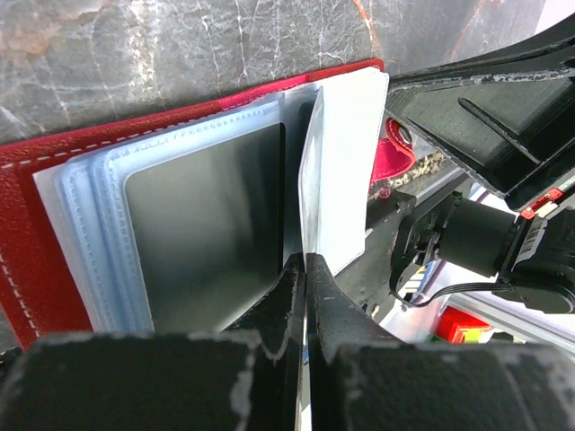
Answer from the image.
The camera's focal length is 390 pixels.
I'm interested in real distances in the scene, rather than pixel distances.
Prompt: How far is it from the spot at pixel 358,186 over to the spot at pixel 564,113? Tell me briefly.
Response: ~9.9 centimetres

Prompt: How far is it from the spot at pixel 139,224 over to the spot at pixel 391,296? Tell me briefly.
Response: ~26.7 centimetres

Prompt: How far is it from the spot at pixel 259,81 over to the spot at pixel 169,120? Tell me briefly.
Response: ~3.4 centimetres

